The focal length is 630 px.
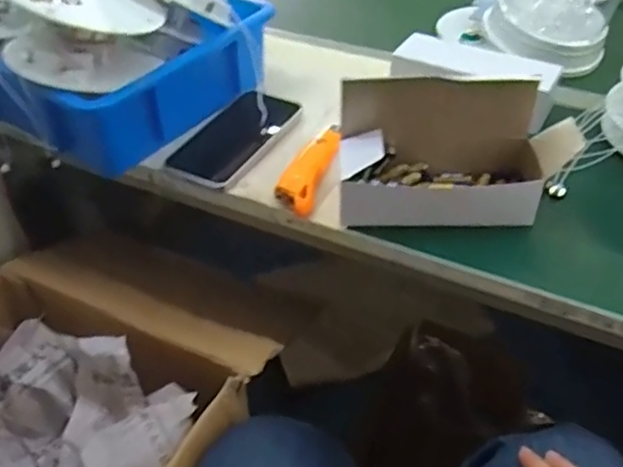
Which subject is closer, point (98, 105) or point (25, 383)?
point (98, 105)

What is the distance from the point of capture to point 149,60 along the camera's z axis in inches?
25.45

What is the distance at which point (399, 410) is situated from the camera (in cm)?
92.8

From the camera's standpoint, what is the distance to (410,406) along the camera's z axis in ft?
3.04

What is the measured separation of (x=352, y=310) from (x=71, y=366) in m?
0.84

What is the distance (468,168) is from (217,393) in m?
0.32

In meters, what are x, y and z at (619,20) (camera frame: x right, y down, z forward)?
(0.372, -0.257, 0.765)

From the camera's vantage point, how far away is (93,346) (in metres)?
0.67

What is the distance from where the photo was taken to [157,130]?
2.074 feet

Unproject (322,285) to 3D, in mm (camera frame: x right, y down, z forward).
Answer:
(25, 123, 1491)

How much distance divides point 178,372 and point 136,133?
25.1 centimetres

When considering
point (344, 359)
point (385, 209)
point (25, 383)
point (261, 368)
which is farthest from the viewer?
point (344, 359)

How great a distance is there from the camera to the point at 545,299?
509mm

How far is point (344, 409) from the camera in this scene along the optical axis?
108.4 cm

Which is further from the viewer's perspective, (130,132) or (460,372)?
(460,372)

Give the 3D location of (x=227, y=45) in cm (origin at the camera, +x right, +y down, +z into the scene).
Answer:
(-8.7, -19.5, 65.5)

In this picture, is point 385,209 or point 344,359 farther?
point 344,359

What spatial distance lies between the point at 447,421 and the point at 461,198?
46.2 centimetres

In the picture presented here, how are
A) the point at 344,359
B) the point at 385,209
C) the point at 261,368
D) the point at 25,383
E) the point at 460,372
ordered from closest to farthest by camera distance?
the point at 385,209
the point at 261,368
the point at 25,383
the point at 460,372
the point at 344,359

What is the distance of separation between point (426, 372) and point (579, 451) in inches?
18.64

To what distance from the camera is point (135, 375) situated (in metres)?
0.67

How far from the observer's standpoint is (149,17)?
1.998 ft

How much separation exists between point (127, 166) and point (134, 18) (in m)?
0.14
